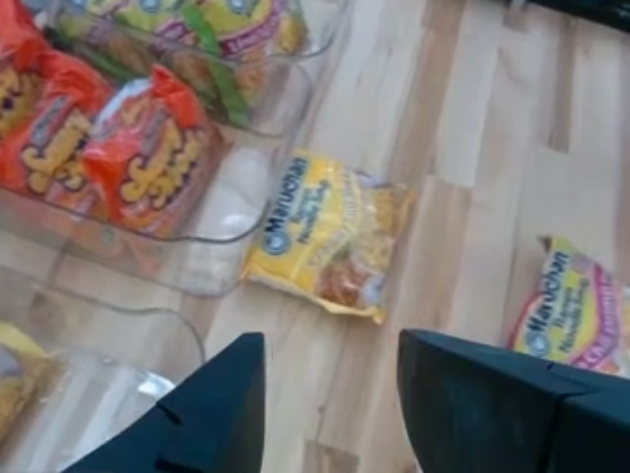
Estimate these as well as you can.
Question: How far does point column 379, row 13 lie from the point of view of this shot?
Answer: 66.7 cm

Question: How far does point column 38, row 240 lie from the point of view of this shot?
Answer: 45.1 cm

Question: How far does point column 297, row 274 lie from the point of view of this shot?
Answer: 43.9 cm

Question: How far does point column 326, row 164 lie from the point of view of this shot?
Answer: 49.7 cm

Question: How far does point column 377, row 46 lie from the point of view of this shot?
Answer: 63.8 cm

